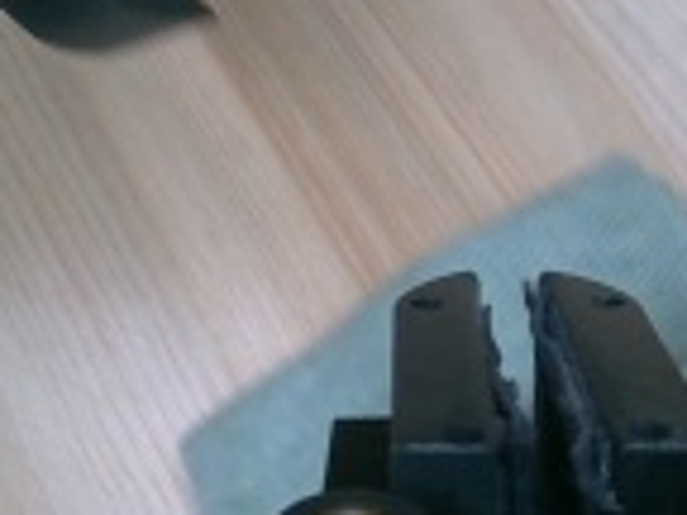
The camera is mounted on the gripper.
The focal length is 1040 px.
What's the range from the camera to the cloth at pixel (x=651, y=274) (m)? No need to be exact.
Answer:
0.15 m
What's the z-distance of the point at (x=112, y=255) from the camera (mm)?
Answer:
182 mm
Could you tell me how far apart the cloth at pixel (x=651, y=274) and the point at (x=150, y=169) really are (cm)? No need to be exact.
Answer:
9 cm
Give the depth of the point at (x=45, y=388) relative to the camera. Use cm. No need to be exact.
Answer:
18 cm
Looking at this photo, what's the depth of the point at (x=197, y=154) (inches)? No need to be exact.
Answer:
7 in
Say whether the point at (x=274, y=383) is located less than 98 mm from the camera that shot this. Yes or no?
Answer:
no
